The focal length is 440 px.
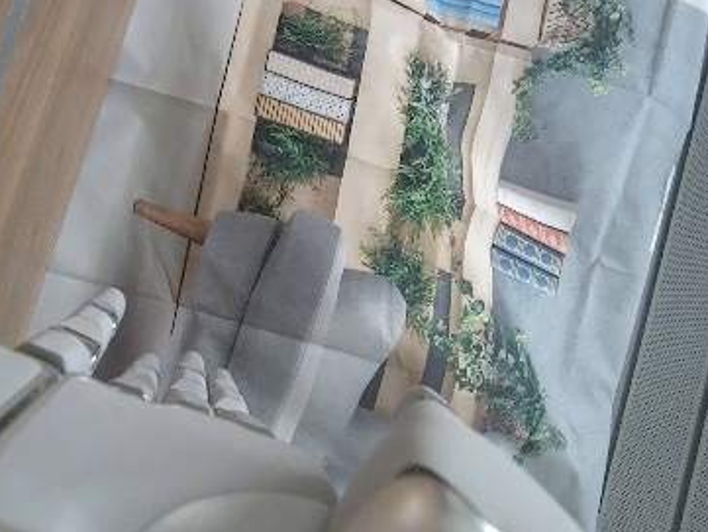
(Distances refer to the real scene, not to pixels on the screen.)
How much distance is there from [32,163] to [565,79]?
0.763m

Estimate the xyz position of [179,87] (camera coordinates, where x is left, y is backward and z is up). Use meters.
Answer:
(0.231, -0.558, 0.216)

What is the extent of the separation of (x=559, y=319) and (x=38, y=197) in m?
0.767

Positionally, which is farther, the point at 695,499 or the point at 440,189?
the point at 695,499

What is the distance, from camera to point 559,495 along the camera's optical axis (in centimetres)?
72.9

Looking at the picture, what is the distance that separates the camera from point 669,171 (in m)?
0.840

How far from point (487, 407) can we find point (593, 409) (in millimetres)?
253

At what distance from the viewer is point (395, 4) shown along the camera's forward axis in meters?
0.717

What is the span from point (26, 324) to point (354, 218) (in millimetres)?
440

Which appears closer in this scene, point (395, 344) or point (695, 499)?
point (395, 344)

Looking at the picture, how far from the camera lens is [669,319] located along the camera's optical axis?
130.7cm

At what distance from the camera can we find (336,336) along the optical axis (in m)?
0.599

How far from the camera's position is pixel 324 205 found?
0.601 metres

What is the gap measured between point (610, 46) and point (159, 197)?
28.67 inches

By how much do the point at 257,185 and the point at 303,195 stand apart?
6.2 cm

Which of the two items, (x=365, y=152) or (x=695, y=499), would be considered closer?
(x=365, y=152)

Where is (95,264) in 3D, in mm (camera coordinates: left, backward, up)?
(340, -521, 4)

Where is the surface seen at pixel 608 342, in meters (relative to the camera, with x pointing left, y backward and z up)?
(-0.416, -0.823, -0.124)

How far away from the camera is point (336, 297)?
1.943 ft

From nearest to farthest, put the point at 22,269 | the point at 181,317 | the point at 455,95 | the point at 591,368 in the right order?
the point at 22,269
the point at 181,317
the point at 455,95
the point at 591,368

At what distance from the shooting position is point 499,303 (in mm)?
713

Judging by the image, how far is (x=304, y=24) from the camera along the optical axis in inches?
25.12

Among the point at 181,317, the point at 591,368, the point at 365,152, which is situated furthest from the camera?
the point at 591,368
